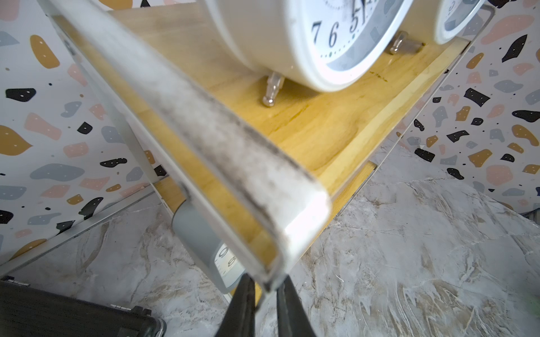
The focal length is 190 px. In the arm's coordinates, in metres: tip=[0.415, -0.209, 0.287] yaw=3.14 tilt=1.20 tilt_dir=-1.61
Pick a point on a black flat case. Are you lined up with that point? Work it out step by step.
Black flat case: pixel (73, 314)
Going straight down, the gripper lands at: (250, 331)
Gap right in the image ~ -0.232 m
Gap up in the image ~ 0.010 m
Image right, in the arm's axes = (cos(yaw), sin(yaw)) = (cos(3.14), sin(3.14)) = (-1.000, 0.002)
Image up, in the arm's axes = (-sin(yaw), cos(yaw)) = (-0.002, -1.000)
Move = gap right * image right + gap up * image up = -0.232 * (-1.000, 0.002) + 0.010 * (-0.002, -1.000) = (0.232, -0.010) m
Goal = tip + move = (0.415, -0.209) + (0.232, -0.010) = (0.647, -0.219) m
Distance to move = sqrt(0.232**2 + (-0.010)**2) = 0.232 m
Lined up (within 0.02 m)? 0.232 >= 0.02, so no
